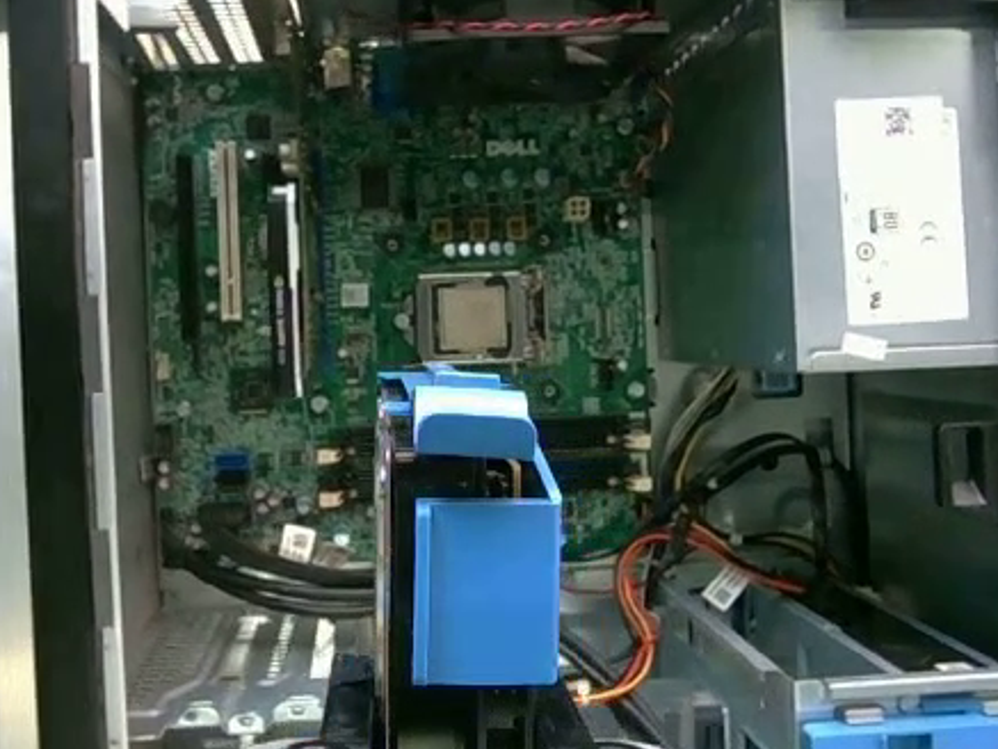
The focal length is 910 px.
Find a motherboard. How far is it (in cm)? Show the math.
Pixel: (341, 238)
Opposite edges: (151, 320), (642, 306)
Span in pixels = sqrt((642 - 151)^2 + (320 - 306)^2) = 491 px
True span ≈ 24.2 cm
Distance = focal length * true span / span in pixels = 910 * 24.2 / 491 = 44.9 cm
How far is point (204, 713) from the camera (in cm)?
30.4
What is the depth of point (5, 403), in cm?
45.6
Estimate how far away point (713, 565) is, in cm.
43.5
